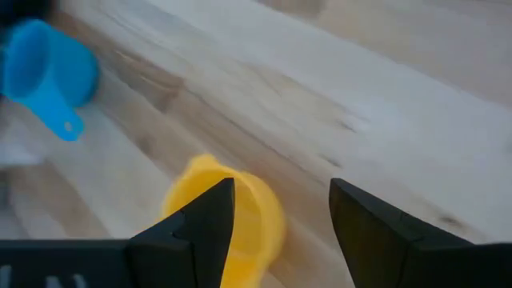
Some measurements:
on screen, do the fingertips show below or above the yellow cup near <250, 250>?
Above.
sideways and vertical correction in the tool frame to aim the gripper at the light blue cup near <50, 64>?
21.6 centimetres to the left and 4.2 centimetres up.
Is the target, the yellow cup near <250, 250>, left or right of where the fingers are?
Left.
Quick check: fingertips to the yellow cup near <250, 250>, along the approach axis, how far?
About 5.7 centimetres.
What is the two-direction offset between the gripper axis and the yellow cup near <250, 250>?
1.7 centimetres to the left and 8.5 centimetres down.
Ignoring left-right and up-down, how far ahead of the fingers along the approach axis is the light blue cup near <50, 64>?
About 16.9 centimetres.
